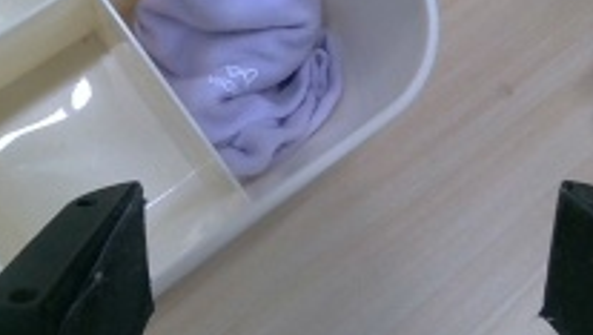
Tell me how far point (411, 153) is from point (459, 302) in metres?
0.06

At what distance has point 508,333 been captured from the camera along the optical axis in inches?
9.32

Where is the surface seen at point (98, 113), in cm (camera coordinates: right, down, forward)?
(-6.1, -1.7, 19.3)

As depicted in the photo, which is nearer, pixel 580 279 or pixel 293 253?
pixel 580 279

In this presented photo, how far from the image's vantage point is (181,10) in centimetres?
17.0

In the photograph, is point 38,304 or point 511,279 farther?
point 511,279

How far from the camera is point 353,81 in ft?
0.58

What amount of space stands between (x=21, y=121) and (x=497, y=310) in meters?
0.18

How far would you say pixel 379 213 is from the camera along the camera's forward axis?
0.22 metres

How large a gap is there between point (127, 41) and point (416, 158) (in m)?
0.11

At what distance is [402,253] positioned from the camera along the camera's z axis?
0.737ft

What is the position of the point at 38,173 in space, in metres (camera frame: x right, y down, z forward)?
(-0.078, 0.002, 0.187)

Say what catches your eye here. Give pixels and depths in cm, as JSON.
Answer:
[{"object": "folded lilac cloth", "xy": [244, 35], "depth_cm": 17.1}]

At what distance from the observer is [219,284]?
205mm

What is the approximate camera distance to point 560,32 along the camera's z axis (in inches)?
9.72

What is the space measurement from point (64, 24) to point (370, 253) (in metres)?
0.12

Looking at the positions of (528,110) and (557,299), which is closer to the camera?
(557,299)

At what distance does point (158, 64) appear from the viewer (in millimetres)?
188
